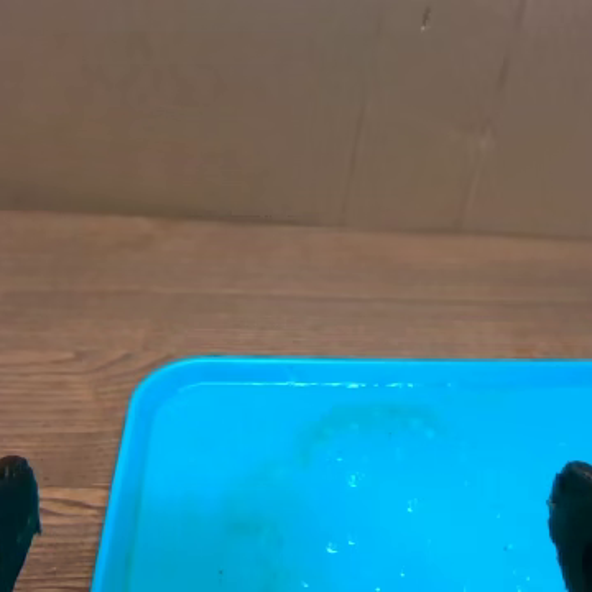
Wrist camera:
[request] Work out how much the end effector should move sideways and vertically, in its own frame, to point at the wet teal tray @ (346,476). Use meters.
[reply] Right 0.030 m and down 0.155 m.
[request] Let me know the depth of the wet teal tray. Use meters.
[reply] 0.307 m.
